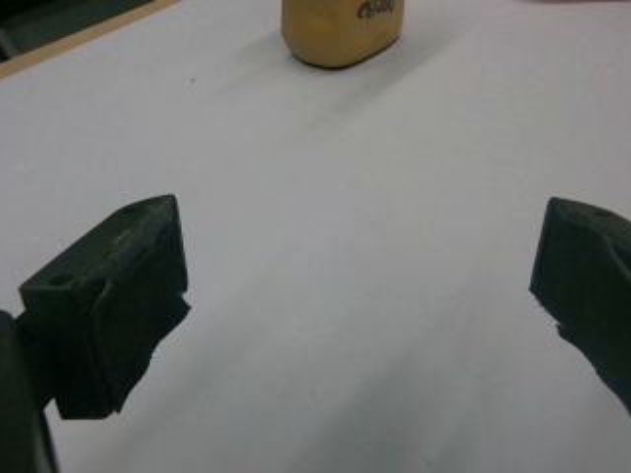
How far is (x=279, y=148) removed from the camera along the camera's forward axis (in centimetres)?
23.0

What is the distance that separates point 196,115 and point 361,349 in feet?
0.618

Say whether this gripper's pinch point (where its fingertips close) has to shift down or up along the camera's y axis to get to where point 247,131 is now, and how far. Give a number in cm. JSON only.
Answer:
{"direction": "up", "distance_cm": 5.6}

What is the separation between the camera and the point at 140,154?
245 mm

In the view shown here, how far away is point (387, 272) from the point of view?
0.166 metres

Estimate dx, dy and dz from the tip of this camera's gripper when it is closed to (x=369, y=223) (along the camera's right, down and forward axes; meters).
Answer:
(0.015, -0.001, 0.077)

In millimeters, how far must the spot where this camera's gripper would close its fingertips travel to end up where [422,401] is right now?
65

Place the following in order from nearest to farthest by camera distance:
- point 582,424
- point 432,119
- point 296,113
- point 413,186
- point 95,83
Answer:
point 582,424 < point 413,186 < point 432,119 < point 296,113 < point 95,83

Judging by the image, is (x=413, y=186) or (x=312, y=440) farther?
(x=413, y=186)

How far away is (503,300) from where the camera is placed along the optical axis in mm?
150

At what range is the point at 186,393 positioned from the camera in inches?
5.64

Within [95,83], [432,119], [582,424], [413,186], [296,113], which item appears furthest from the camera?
[95,83]

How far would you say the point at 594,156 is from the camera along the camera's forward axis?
19.4 centimetres

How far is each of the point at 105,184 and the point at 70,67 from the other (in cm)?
17.5

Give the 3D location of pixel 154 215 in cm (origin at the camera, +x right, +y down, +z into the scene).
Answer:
(-3.3, -0.4, 8.9)

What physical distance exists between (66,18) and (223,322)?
176.0 cm

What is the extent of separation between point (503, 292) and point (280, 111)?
0.166m

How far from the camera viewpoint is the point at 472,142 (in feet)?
0.696

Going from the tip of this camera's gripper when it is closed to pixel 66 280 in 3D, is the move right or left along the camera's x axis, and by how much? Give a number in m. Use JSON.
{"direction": "left", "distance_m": 0.048}

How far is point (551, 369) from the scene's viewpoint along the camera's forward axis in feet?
0.430

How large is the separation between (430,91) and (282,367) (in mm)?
185

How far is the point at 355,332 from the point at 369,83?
0.174m

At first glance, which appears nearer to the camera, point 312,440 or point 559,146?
point 312,440

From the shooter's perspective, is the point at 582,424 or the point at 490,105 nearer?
the point at 582,424

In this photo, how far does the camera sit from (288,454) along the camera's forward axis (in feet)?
0.413

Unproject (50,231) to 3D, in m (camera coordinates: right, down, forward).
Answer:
(-0.127, -0.002, 0.209)

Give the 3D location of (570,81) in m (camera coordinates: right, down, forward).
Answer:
(0.146, -0.089, 0.238)
